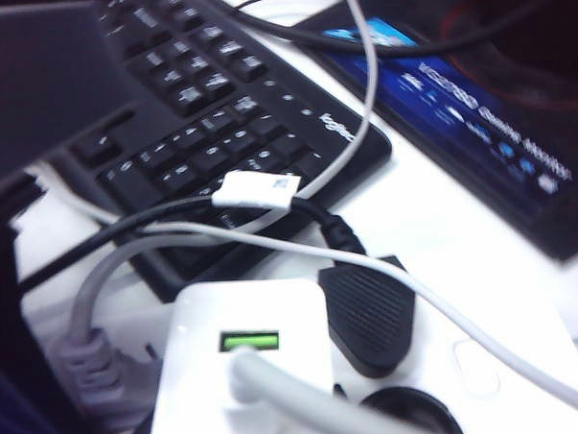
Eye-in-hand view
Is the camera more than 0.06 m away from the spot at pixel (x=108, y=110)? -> yep
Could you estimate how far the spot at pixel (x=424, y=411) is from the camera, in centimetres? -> 13.6 cm
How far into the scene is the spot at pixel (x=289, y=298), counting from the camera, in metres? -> 0.090 m
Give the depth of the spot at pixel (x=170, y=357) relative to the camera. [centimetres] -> 8.2 cm
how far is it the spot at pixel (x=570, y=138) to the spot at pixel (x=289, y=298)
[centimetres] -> 24.7 cm
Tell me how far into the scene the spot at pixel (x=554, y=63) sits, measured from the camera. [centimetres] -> 28.1 cm
